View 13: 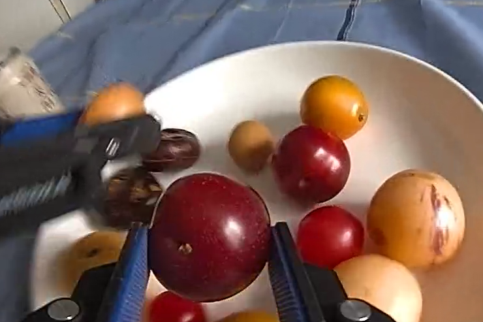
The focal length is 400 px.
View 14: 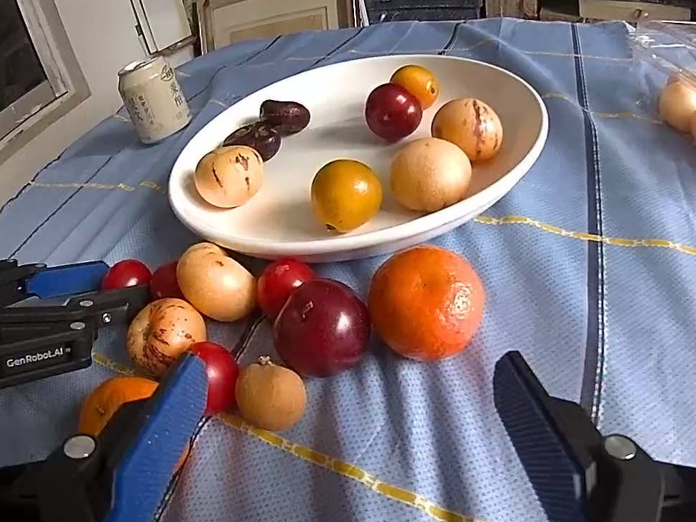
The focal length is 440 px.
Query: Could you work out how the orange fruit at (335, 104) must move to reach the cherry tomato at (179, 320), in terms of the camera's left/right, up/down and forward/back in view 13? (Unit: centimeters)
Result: 8.1 to the left / 9.6 down / 4.8 back
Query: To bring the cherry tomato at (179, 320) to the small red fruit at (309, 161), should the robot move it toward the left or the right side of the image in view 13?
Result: right
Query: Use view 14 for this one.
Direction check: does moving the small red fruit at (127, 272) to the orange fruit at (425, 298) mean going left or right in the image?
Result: right
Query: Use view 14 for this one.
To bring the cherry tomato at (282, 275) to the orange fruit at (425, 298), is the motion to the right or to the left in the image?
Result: right
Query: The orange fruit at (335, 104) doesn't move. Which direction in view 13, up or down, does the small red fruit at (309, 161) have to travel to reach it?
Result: up
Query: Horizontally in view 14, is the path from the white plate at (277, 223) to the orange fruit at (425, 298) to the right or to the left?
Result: right
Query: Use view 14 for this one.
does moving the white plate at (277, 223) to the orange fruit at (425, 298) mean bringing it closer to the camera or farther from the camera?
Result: closer
